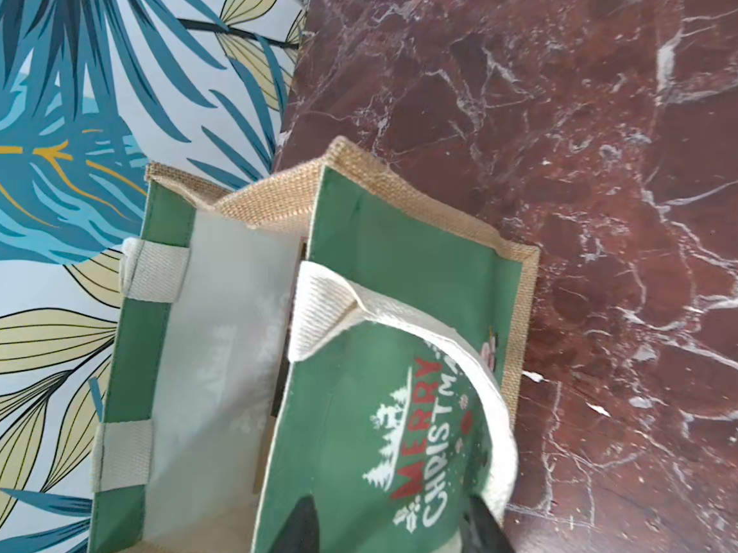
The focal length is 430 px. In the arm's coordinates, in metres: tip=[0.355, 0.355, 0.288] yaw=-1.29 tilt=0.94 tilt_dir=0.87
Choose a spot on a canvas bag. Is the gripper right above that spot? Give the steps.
Canvas bag: at (394, 318)
Where the gripper would land: (620, 439)
Gap right in the image ≈ -0.048 m
Gap up in the image ≈ 0.056 m
Image right, in the arm's axes = (cos(yaw), sin(yaw)) = (cos(-1.29), sin(-1.29)) = (0.277, -0.961)
Image up, in the arm's axes = (-sin(yaw), cos(yaw)) = (0.961, 0.277)
Move = gap right * image right + gap up * image up = -0.048 * (0.277, -0.961) + 0.056 * (0.961, 0.277) = (0.041, 0.062) m
Target = tip + move = (0.355, 0.355) + (0.041, 0.062) = (0.396, 0.417) m
Distance to move = sqrt(0.041^2 + 0.062^2) = 0.074 m
Lined up (within 0.02 m)? 0.074 >= 0.02, so no
